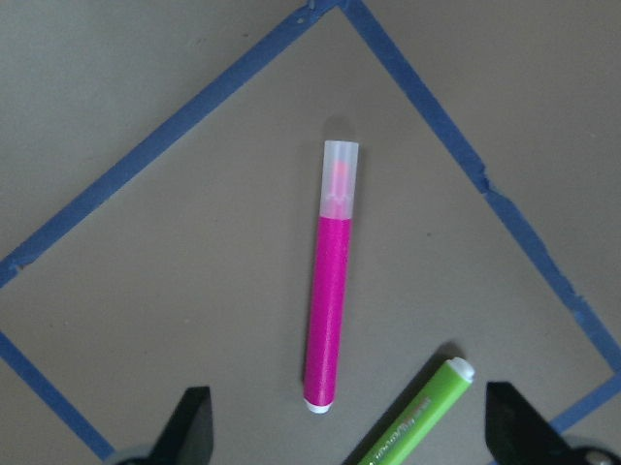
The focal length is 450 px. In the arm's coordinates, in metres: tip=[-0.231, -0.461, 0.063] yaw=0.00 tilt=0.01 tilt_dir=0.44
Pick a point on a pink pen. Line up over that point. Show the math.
Pink pen: pixel (340, 154)
Where the gripper would land: (336, 338)
Error right in the picture ≈ 0.003 m
Error up in the picture ≈ 0.088 m
Picture right, in the arm's axes = (cos(yaw), sin(yaw)) = (cos(0.00), sin(0.00)) = (1.000, 0.000)
Picture up, in the arm's axes = (-sin(yaw), cos(yaw)) = (0.000, 1.000)
Move = error right · picture right + error up · picture up = 0.003 · (1.000, 0.000) + 0.088 · (0.000, 1.000) = (0.003, 0.088) m
New position = tip + move = (-0.231, -0.461) + (0.003, 0.088) = (-0.228, -0.373) m
Distance to move = √(0.003² + 0.088²) = 0.088 m
Lined up before the move (within 0.02 m)? 0.088 ≥ 0.02, so no
